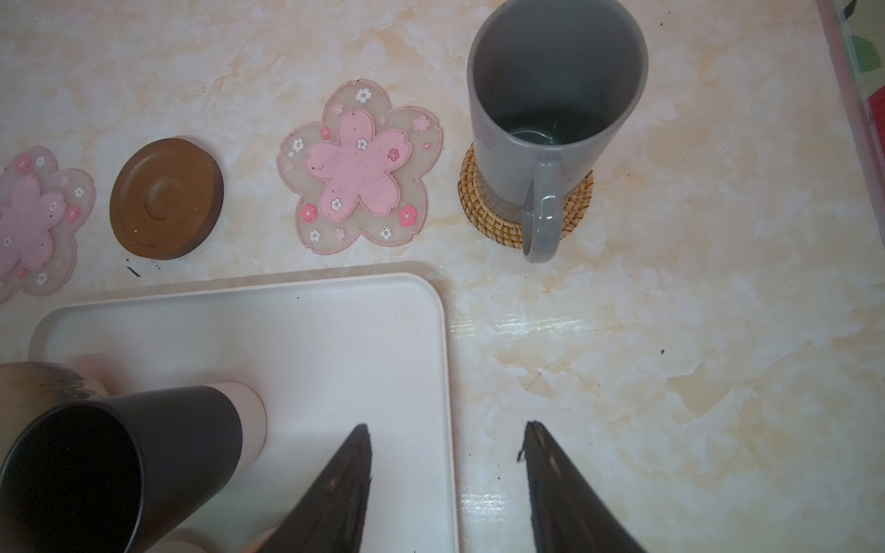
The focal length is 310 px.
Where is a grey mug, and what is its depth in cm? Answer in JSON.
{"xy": [557, 62], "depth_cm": 18.1}
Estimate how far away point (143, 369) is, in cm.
27.3
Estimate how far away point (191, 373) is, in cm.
26.7
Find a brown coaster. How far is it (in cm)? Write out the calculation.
Position in the image: (167, 197)
Edge pixels: (140, 255), (193, 144)
Apparent size = sqrt((193 - 140)^2 + (255 - 144)^2) = 123 px
Actual size ≈ 10.7 cm
Depth = focal length * actual size / apparent size = 310 * 10.7 / 123 = 27.0 cm
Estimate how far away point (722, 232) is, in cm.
23.4
